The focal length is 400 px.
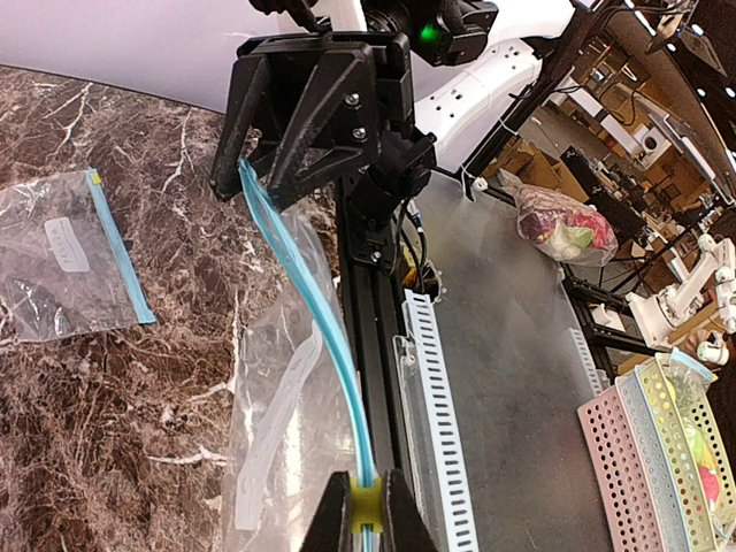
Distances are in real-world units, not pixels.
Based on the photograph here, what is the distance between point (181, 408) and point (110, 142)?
0.347 metres

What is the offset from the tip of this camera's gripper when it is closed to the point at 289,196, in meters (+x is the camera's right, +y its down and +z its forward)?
(-0.033, -0.090, 0.076)

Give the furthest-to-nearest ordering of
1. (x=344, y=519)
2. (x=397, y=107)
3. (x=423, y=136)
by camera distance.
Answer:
(x=423, y=136)
(x=397, y=107)
(x=344, y=519)

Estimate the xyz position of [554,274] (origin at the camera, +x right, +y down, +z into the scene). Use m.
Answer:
(0.402, -0.008, 0.740)

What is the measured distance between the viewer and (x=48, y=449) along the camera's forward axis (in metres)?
0.212

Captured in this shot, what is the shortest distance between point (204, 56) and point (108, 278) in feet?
1.362

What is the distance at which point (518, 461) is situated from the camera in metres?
0.411

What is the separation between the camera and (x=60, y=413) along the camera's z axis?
23.2 centimetres

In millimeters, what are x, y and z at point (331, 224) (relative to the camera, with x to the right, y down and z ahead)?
(-34, -69, 507)

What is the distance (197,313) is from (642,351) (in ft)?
2.890

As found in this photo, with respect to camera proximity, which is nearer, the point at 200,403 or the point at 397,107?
the point at 397,107

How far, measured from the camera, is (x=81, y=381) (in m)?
0.255

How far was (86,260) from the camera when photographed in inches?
12.12

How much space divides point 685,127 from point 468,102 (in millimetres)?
338

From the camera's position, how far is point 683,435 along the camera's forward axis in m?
0.350

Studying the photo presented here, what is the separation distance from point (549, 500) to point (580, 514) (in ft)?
0.233

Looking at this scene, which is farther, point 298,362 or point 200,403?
point 298,362

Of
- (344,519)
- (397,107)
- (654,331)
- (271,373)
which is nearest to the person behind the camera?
(344,519)

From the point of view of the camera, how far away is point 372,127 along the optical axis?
0.200 m

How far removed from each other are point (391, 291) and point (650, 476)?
430mm

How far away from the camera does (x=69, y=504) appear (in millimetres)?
198

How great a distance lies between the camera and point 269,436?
311 millimetres

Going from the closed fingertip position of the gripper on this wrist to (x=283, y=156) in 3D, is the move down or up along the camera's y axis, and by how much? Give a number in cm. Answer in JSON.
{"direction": "up", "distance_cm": 10.5}

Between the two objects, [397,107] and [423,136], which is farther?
[423,136]

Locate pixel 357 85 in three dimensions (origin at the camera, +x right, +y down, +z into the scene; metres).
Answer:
(-0.001, -0.092, 0.175)

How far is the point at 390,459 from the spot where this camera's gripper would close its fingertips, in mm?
281

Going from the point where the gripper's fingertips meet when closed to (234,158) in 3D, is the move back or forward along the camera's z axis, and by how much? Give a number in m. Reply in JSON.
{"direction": "forward", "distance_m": 0.076}
